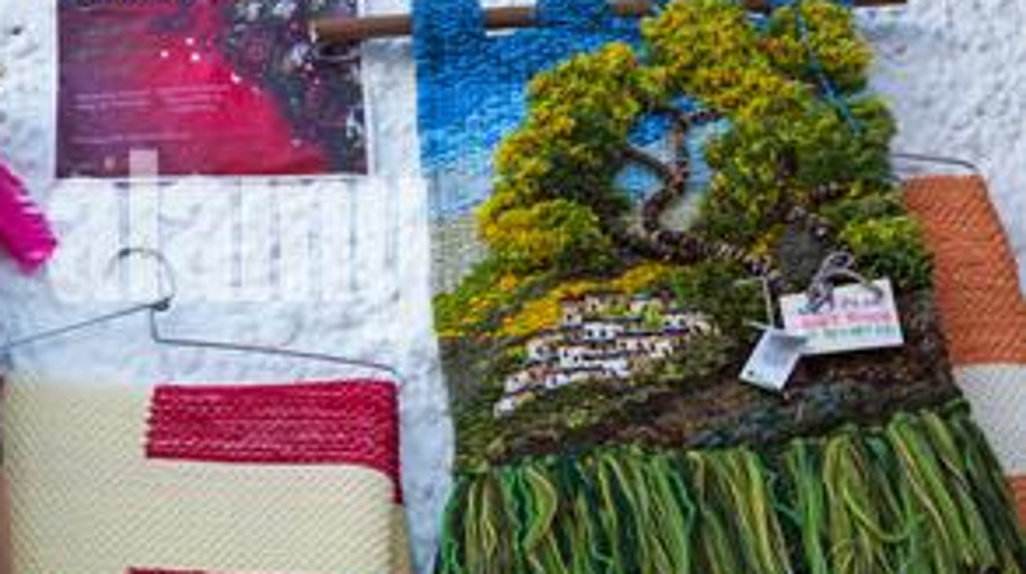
Question: Give the true size of the paper price tag at <845, 320> along its longest axis. Round it.
Answer: Around 0.1m

Question: Tell me the distance from the viewpoint to the wire coat hanger at <187, 341>. Round it.
Answer: Around 2.6m

